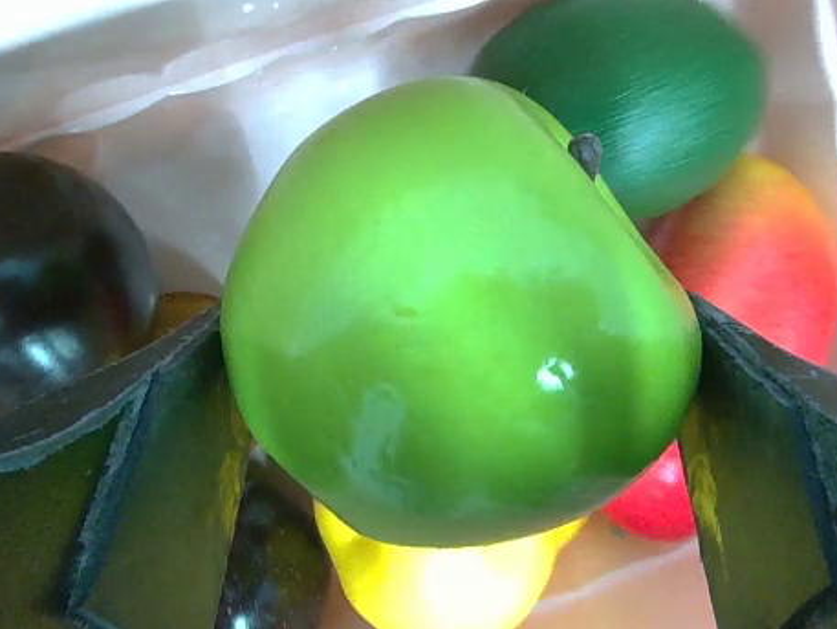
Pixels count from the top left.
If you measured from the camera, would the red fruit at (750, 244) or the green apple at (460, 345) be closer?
green apple
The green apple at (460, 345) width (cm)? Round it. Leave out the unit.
6
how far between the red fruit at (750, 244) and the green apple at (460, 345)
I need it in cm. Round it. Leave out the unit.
13
